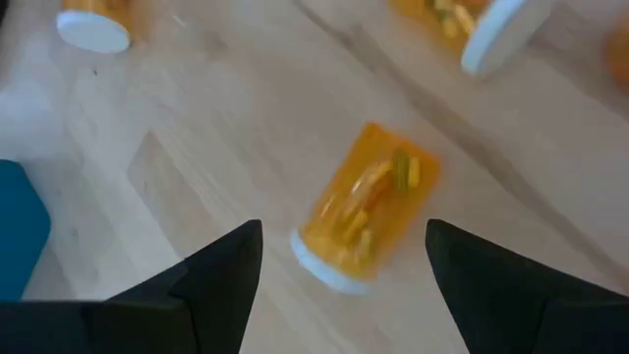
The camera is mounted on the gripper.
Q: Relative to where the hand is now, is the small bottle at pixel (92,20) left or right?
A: left
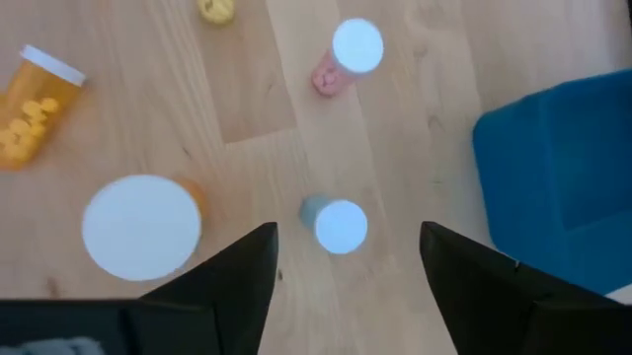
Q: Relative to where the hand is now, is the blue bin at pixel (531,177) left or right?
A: right
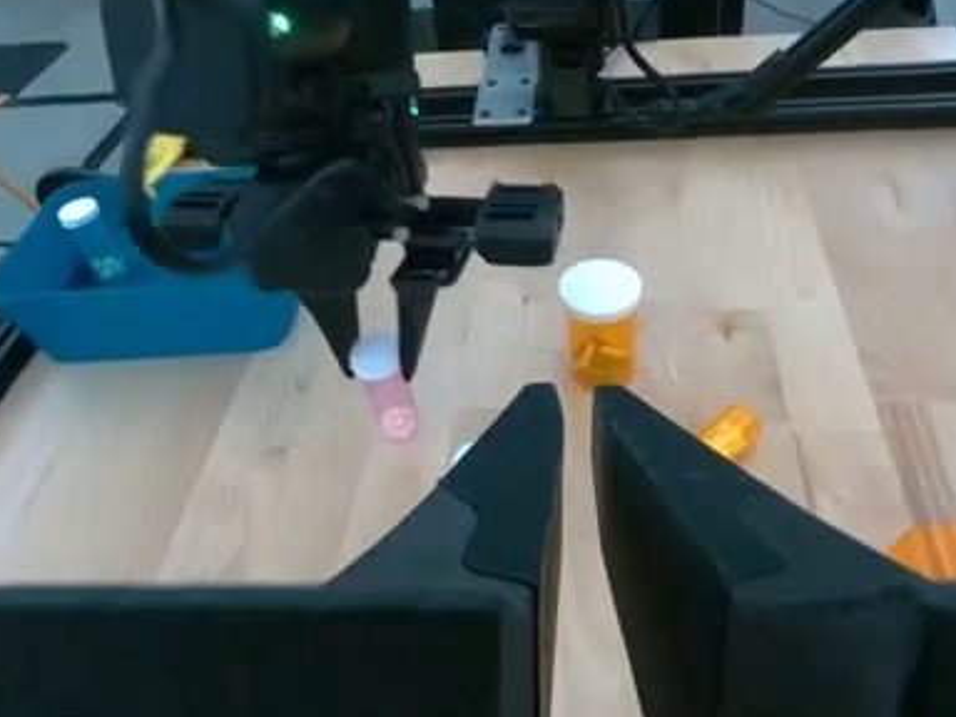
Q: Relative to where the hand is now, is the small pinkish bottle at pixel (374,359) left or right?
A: left
